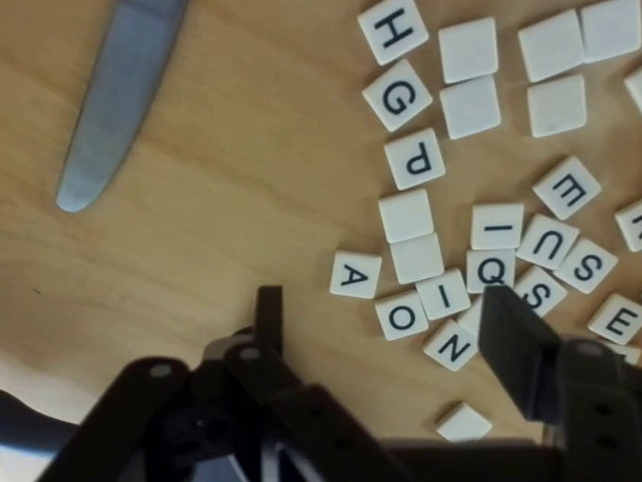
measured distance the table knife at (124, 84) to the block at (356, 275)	11 cm.
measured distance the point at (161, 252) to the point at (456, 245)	12 cm.
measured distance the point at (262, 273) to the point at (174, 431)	12 cm.
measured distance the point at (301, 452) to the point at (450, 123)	15 cm.
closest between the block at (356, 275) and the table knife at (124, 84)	The table knife.
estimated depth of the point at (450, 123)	21 cm.
